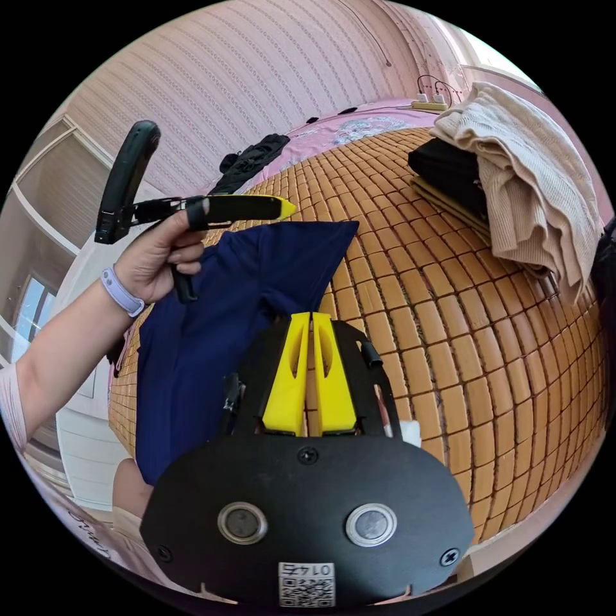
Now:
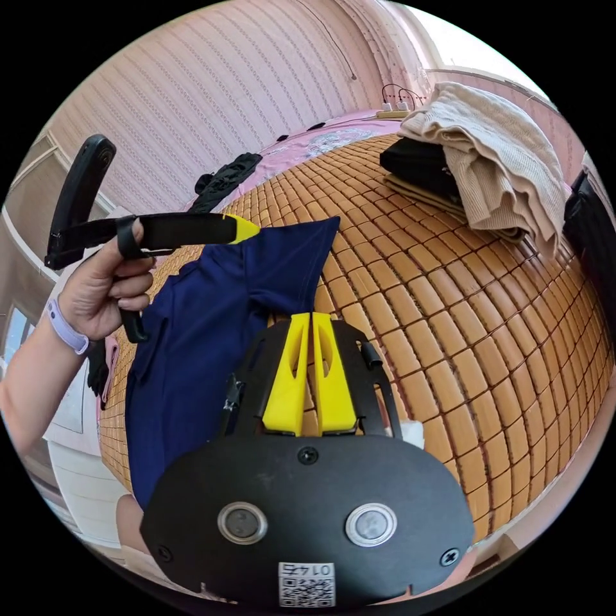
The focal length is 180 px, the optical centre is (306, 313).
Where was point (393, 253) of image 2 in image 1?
[407, 270]
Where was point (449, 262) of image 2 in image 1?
[463, 289]
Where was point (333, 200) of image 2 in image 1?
[355, 198]
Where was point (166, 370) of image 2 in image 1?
[179, 351]
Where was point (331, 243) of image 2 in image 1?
[345, 249]
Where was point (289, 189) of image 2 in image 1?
[312, 179]
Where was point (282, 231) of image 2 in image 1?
[299, 227]
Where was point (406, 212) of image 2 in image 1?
[429, 221]
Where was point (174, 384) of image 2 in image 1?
[185, 365]
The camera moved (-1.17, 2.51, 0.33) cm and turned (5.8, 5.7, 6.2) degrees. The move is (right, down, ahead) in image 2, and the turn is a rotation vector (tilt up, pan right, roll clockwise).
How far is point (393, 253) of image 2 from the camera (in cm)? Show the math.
Match in image 1: (407, 270)
Lens distortion: too large to triangulate
Depth ≈ 16.4 cm
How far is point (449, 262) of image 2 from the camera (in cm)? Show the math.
Match in image 1: (463, 289)
Lens distortion: too large to triangulate
Depth ≈ 13.4 cm
